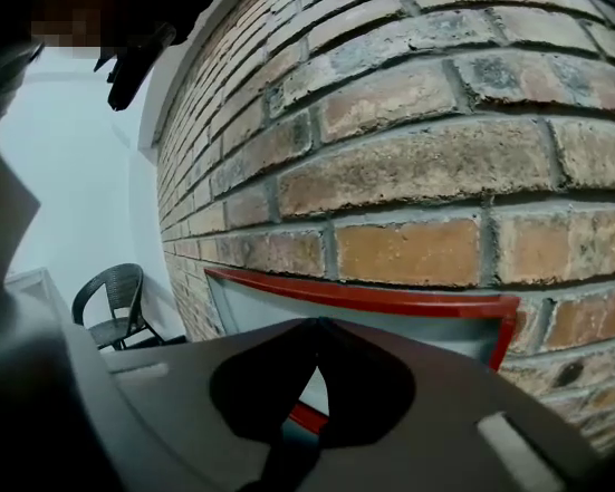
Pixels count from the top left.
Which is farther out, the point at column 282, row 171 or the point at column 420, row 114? the point at column 282, row 171
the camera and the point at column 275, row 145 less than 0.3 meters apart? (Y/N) Y
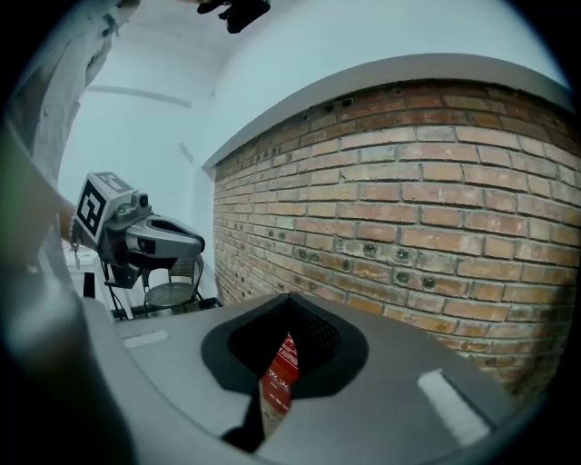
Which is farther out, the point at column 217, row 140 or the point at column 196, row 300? the point at column 196, row 300
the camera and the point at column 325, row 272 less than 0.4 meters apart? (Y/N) N
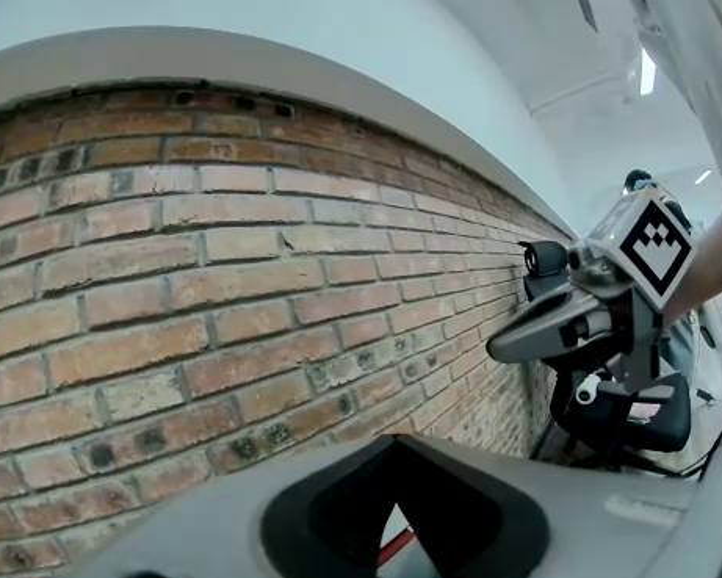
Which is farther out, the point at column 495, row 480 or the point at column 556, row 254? the point at column 556, row 254
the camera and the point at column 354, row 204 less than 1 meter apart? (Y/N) Y
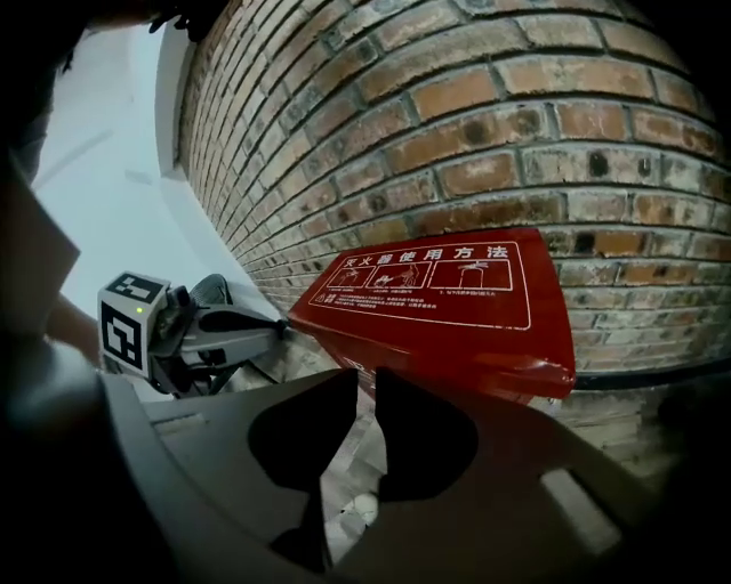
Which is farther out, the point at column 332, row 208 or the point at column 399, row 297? the point at column 332, row 208
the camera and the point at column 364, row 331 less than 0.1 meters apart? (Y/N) N
